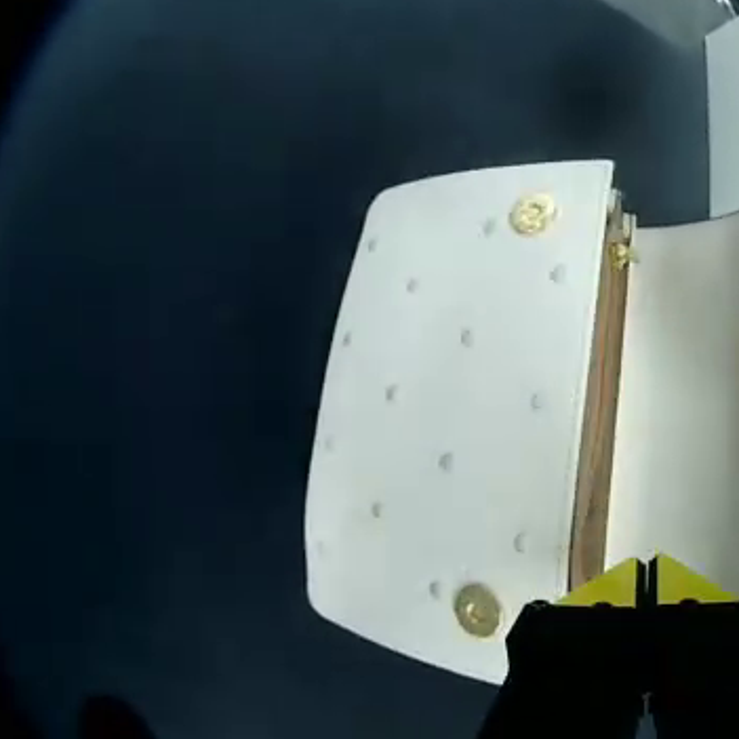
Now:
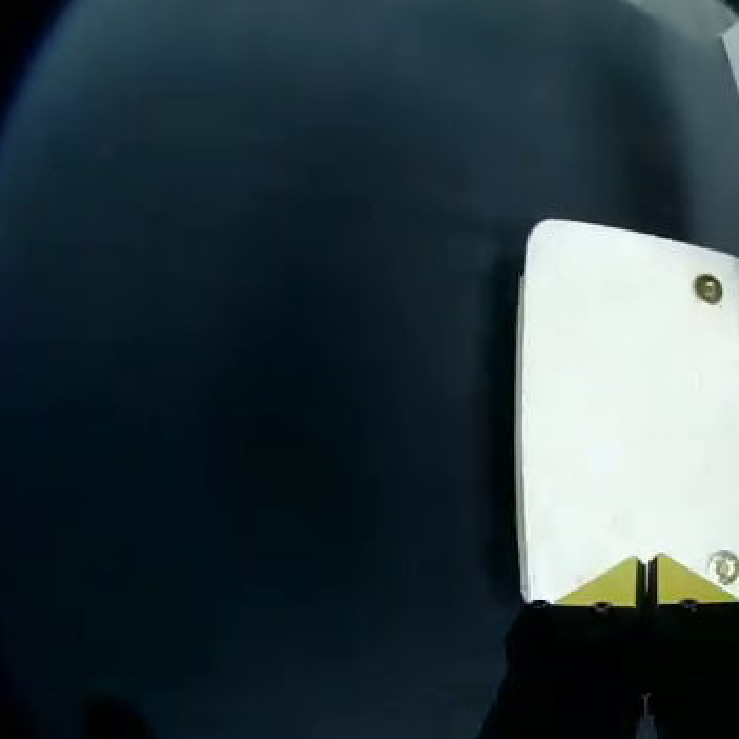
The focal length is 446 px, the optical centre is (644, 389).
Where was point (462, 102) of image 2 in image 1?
[392, 110]
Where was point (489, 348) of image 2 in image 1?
hidden
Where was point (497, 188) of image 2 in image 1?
hidden
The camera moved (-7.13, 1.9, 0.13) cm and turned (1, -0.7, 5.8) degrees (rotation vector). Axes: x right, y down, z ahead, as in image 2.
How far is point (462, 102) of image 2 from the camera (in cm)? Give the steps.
In image 1: (392, 110)
Lens distortion: too large to triangulate
Estimated depth ≈ 23.6 cm
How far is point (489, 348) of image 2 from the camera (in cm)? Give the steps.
In image 1: hidden, so can't triangulate
Estimated depth ≈ 23.2 cm
